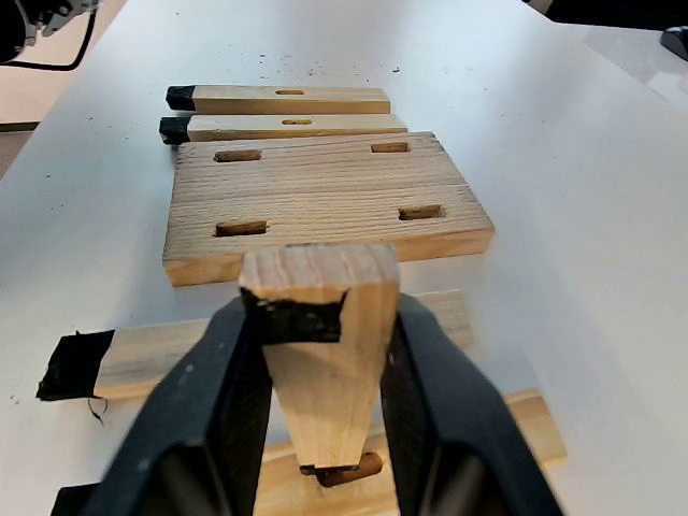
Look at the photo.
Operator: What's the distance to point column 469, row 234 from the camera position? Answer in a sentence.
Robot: In camera coordinates, point column 469, row 234 has a depth of 23.8 centimeters.
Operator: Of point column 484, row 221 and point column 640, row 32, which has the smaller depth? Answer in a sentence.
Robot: Comparing point column 484, row 221 and point column 640, row 32, the smaller distance from the camera belongs to point column 484, row 221.
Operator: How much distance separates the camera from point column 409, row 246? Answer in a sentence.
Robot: The photo places point column 409, row 246 at a depth of 23.6 centimeters.
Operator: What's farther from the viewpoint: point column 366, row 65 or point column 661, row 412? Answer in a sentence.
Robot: Of point column 366, row 65 and point column 661, row 412, the more remote from the camera is point column 366, row 65.
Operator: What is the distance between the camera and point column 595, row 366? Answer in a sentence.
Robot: The distance between the lens and point column 595, row 366 is 20.8 centimeters.
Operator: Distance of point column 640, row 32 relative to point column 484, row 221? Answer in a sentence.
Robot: A straight line from point column 484, row 221 to point column 640, row 32 would be 74.7 centimeters long.
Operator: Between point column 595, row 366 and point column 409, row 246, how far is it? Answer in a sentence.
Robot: As the crow flies, point column 409, row 246 to point column 595, row 366 is 14.0 centimeters.
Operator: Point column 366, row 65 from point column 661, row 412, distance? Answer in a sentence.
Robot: The actual distance between point column 366, row 65 and point column 661, row 412 is close to 48.1 centimeters.
